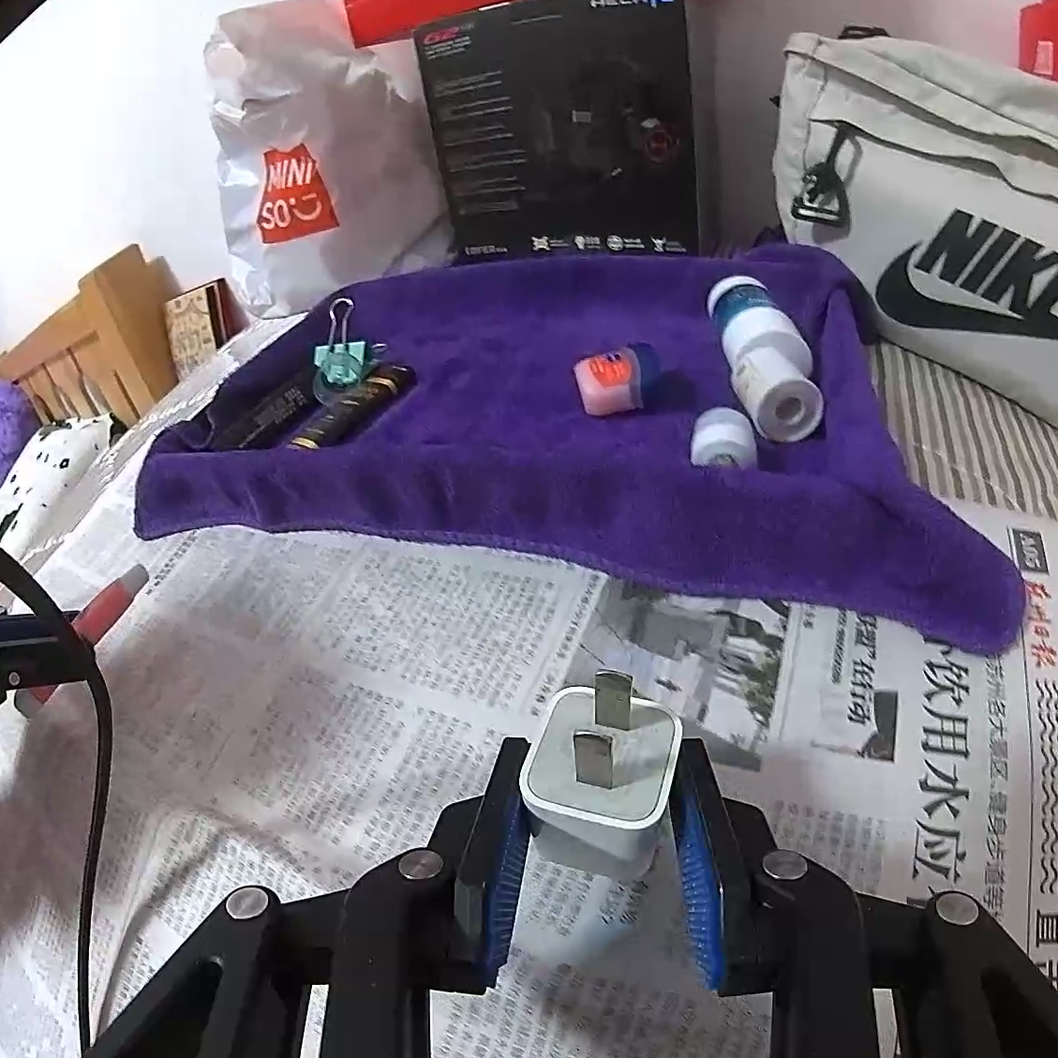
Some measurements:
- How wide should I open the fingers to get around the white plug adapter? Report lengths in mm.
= 26
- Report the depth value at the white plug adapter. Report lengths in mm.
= 97
